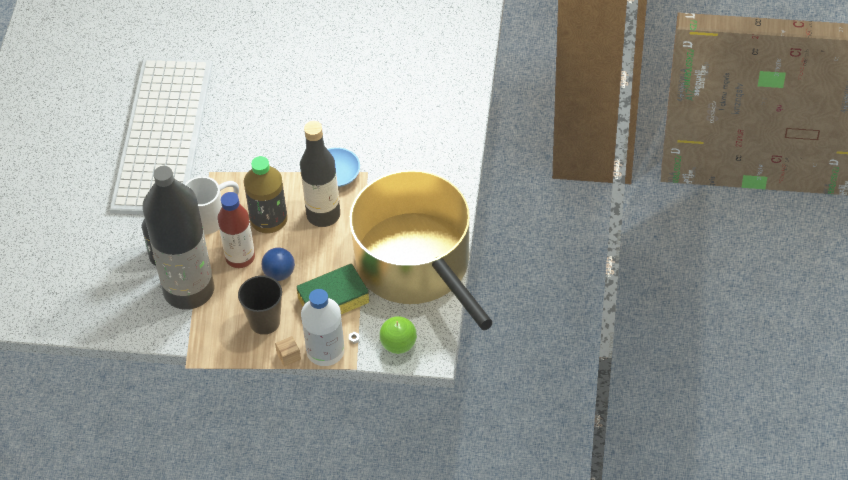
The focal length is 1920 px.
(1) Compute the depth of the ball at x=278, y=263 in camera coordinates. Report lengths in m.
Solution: Around 3.22 m.
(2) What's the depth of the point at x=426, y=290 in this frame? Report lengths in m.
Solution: Around 3.20 m.
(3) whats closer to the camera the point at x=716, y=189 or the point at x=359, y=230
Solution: The point at x=359, y=230.
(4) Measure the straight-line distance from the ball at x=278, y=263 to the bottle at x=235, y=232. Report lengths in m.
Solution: Around 0.09 m.
